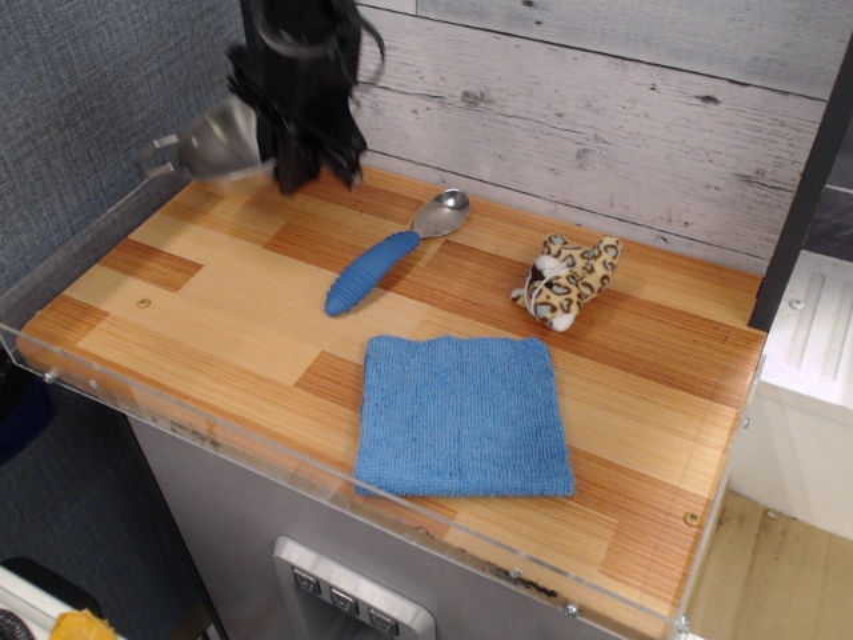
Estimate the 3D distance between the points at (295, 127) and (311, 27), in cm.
7.6
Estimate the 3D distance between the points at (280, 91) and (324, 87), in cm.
2.3
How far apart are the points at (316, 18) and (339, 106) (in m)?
0.06
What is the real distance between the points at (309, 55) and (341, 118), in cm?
4.8
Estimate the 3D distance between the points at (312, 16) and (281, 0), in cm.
1.6
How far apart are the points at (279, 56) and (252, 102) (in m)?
0.08
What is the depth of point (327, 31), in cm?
40.5
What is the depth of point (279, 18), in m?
0.39
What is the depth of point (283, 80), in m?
0.42
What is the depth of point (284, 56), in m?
0.40
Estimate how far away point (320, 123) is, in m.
0.43
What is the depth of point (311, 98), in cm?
43.0
